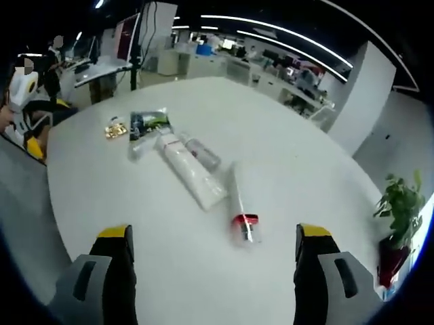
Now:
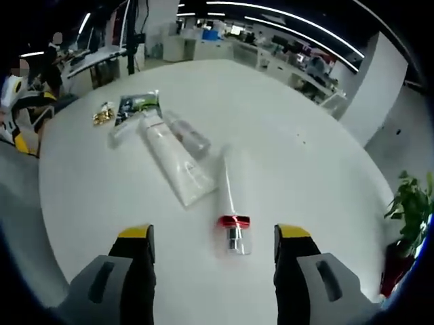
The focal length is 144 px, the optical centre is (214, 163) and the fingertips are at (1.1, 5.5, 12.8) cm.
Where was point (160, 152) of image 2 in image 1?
[179, 167]
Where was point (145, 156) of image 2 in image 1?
[164, 170]
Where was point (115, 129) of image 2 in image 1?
[133, 144]
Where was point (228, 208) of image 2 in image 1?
[239, 210]
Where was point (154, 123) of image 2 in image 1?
[170, 141]
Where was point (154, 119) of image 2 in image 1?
[170, 137]
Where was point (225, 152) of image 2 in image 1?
[235, 166]
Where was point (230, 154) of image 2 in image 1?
[240, 169]
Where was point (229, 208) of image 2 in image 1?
[240, 209]
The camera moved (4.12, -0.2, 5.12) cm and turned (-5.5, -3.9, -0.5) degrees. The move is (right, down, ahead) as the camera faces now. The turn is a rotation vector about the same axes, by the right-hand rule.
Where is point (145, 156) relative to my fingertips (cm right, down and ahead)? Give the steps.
Same point in image 1: (164, 170)
Lens distortion: too large to triangulate
Estimated depth ≈ 23.5 cm
Right of the camera ≈ -12.3 cm
Down from the camera ≈ -1.3 cm
From the fingertips = (right, down, depth) − fingertips = (-12.3, -1.3, 23.5) − (1.1, 5.5, 12.8) = (-13.4, -6.8, 10.7) cm
Between the fingers? no
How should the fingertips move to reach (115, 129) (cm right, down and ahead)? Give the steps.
Same point in image 1: (133, 144)
Lens distortion: too large to triangulate
Estimated depth ≈ 22.4 cm
Right of the camera ≈ -19.1 cm
Down from the camera ≈ -6.5 cm
From the fingertips = (right, down, depth) − fingertips = (-19.1, -6.5, 22.4) − (1.1, 5.5, 12.8) = (-20.2, -12.0, 9.6) cm
Between the fingers? no
